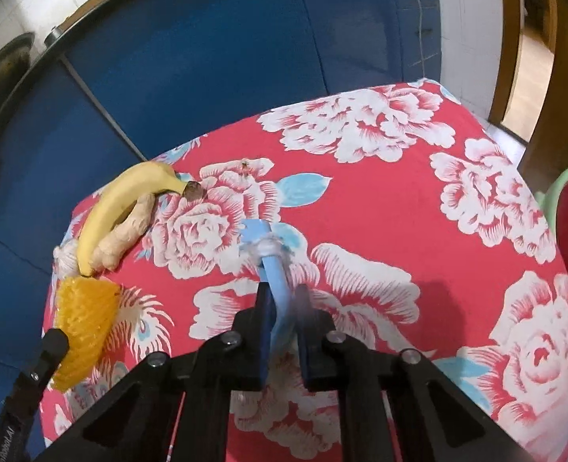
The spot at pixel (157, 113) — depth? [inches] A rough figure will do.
Approximately 14 in.
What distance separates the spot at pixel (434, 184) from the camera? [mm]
Approximately 137 mm.
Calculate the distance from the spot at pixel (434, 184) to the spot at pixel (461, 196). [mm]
Approximately 20 mm.
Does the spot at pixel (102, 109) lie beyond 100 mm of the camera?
Yes.
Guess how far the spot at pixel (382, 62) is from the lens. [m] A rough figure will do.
Approximately 0.58 m.
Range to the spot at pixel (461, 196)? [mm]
Approximately 126 mm.
